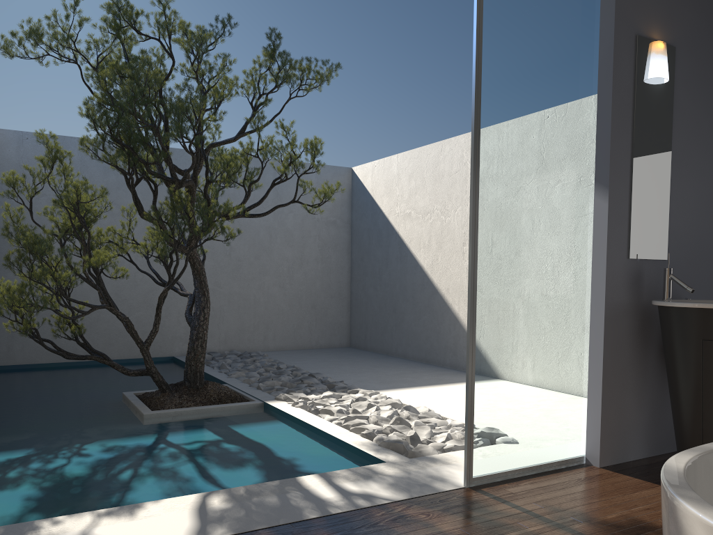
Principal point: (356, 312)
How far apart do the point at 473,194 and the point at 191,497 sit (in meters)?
2.06

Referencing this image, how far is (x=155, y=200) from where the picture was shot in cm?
509

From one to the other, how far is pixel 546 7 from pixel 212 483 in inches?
124

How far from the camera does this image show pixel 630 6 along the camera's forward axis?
3.48 m

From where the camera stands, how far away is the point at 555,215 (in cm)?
344

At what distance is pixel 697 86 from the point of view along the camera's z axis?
3.82m

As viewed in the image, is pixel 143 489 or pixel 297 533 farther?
pixel 143 489

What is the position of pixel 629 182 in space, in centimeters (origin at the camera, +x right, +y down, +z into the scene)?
(157, -75, 355)

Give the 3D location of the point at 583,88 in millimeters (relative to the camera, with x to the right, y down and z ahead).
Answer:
(1285, -1269, 3490)

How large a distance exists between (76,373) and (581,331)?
5749 millimetres

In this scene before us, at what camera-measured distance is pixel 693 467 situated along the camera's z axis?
130 centimetres

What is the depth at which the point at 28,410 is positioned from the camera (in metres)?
5.12

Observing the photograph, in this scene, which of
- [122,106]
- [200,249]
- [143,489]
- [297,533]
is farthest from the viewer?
[200,249]

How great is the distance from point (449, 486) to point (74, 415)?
326cm

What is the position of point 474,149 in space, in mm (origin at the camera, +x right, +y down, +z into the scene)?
(596, -822, 3111)

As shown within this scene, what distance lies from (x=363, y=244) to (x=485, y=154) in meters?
6.01

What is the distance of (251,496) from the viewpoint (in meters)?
3.05

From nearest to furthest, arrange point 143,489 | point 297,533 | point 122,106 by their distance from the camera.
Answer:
1. point 297,533
2. point 143,489
3. point 122,106

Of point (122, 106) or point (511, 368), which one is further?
point (122, 106)

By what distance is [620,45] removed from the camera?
3.45 m

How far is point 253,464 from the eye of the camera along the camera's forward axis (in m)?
3.72

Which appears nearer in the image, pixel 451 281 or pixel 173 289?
pixel 173 289

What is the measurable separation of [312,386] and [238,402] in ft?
2.80
